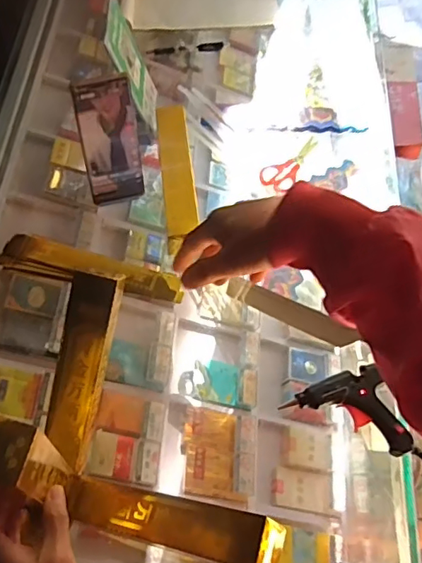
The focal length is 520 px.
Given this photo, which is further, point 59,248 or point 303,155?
point 303,155

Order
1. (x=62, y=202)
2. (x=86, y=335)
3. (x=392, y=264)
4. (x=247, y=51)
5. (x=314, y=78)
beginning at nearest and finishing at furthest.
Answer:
(x=392, y=264) < (x=86, y=335) < (x=62, y=202) < (x=314, y=78) < (x=247, y=51)

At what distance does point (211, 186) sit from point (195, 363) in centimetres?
32.2

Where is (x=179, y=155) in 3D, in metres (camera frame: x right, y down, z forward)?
(-0.045, -0.165, 0.727)

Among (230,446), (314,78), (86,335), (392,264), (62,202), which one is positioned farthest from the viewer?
(314,78)

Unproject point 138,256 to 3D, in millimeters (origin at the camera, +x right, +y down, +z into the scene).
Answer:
(-111, -35, 791)

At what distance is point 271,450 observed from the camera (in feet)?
2.38

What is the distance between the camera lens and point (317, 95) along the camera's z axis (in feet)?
2.81

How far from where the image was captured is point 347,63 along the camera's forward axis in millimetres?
897

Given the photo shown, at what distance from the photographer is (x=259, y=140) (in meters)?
0.81

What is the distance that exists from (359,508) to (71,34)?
919 millimetres

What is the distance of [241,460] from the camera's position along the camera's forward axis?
683 millimetres

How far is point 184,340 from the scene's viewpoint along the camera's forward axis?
76.4cm

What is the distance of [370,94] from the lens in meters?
0.85

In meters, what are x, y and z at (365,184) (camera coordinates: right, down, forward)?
(0.206, -0.126, 0.763)

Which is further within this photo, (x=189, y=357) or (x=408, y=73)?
(x=408, y=73)

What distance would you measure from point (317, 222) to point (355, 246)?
2.9 cm

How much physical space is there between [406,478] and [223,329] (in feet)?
1.09

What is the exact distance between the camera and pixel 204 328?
783 millimetres

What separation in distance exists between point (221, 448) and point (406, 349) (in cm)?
40.5

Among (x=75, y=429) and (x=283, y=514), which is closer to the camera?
(x=75, y=429)

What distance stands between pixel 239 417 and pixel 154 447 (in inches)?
5.25

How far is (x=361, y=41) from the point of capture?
921 millimetres
